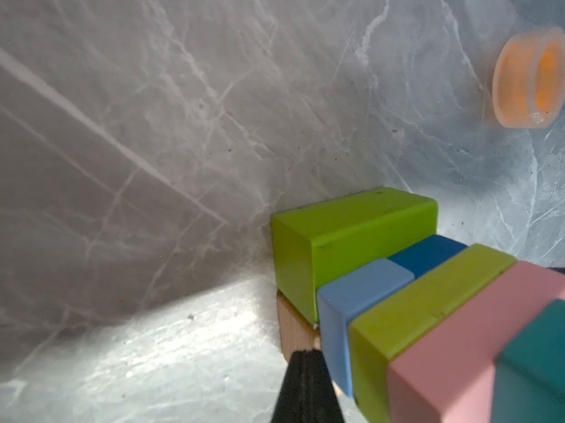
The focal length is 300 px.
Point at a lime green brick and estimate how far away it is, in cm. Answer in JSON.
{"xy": [385, 330], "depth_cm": 7.7}
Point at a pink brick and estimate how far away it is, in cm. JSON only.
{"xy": [442, 373], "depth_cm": 6.5}
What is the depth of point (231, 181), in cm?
10.6
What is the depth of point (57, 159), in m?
0.080
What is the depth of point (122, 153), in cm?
8.8
